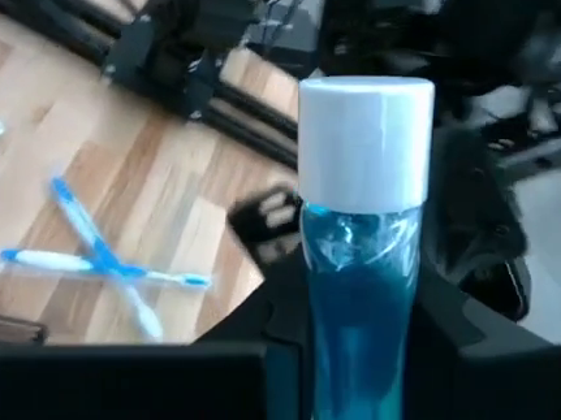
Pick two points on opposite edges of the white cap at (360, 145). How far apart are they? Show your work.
True size ≈ 2.2 cm
Edge pixels: (298, 145), (430, 145)
Apparent size = 430 - 298 = 132 px
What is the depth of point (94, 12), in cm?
50.6
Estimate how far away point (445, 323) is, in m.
0.066
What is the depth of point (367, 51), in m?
0.255
